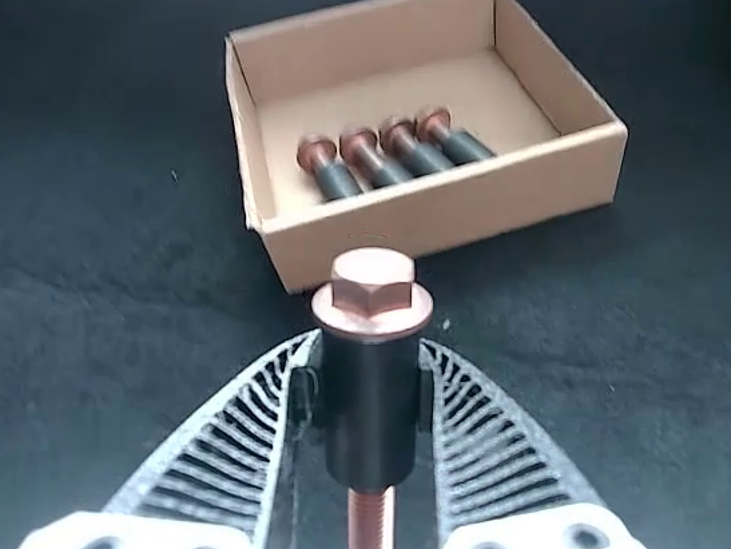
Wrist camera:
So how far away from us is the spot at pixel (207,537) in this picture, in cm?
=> It's roughly 7.7 cm from the lens.
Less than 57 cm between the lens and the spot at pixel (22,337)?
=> yes
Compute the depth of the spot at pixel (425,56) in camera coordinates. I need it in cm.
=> Maybe 36.7 cm.
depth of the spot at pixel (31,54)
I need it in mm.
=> It's roughly 483 mm from the lens.
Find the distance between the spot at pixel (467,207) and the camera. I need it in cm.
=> Looks like 25.5 cm.
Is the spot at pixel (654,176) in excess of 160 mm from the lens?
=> yes
